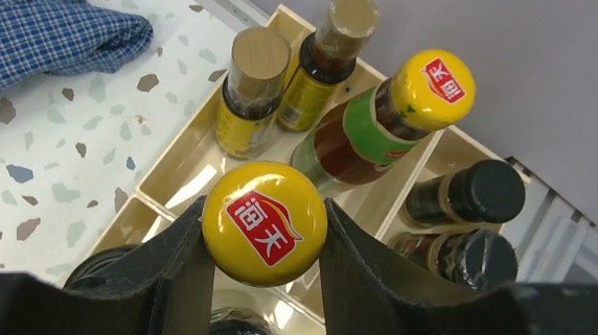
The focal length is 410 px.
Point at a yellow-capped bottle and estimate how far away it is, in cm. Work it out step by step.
Pixel: (265, 222)
Edge pixels: (202, 223), (326, 223)
Size in the image = 326 - 202 = 124 px
Physical size ≈ 3.5 cm
Depth = focal length · physical size / size in the image = 410 · 3.5 / 124 = 11.6 cm
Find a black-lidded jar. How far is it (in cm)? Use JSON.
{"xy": [483, 193], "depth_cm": 25.2}
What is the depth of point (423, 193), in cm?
31.2
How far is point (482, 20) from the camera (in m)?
0.273
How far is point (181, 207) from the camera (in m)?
0.326
